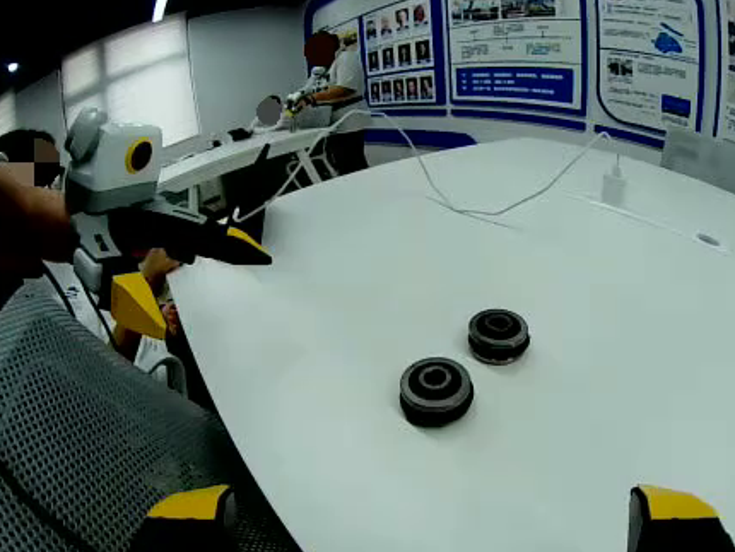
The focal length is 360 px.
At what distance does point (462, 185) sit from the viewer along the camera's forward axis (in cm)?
61.7

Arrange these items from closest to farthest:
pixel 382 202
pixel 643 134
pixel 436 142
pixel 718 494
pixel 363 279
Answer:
pixel 718 494 → pixel 363 279 → pixel 382 202 → pixel 643 134 → pixel 436 142

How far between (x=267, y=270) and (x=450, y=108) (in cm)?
278.6

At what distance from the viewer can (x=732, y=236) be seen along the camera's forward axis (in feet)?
1.22

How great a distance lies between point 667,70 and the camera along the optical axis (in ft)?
4.09

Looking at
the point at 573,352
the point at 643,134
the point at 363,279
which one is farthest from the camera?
the point at 643,134

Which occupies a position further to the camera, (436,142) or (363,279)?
(436,142)

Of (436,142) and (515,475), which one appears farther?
(436,142)

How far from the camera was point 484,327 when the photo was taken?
238 mm

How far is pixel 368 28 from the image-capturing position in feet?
9.92

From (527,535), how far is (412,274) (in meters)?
0.27

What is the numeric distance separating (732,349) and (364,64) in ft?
12.65

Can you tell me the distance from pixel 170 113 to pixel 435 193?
4239 millimetres

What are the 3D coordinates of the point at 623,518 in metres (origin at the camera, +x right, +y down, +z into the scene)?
(0.121, 0.117, 0.113)

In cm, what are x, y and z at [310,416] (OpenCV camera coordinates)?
(-3.9, 8.7, 21.7)

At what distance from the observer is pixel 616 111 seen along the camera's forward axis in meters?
1.65

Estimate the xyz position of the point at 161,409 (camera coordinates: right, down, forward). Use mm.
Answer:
(-134, 77, 192)

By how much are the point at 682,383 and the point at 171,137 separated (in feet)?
15.16

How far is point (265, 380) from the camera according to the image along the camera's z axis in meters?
0.25

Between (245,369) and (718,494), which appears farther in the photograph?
(245,369)

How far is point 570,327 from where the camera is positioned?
0.821 ft

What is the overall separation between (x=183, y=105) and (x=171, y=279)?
13.792 ft

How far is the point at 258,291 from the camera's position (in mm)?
377
